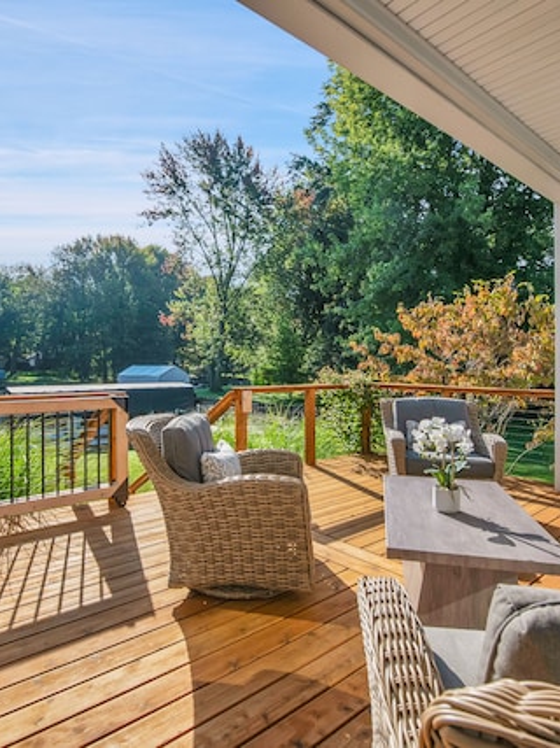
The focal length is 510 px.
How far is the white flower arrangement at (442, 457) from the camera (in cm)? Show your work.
Endpoints: (442, 417), (442, 487)
Real size ≈ 32.3 cm
Size in pixels = 487 - 417 = 70 px
Distance = focal length × real size / size in pixels = 510 × 32.3 / 70 = 235.3 cm
